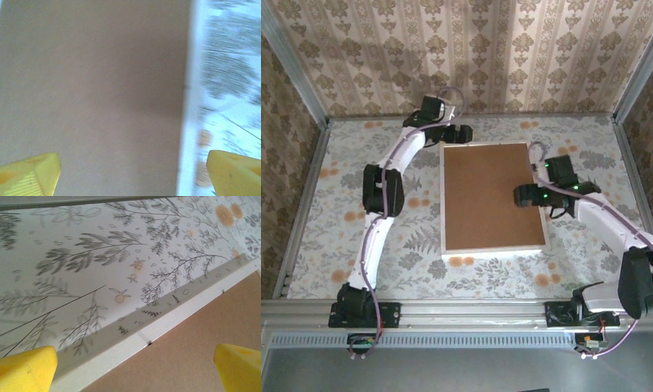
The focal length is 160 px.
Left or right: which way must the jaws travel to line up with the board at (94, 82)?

From what I can see, left.

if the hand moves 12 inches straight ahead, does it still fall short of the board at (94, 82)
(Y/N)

N.

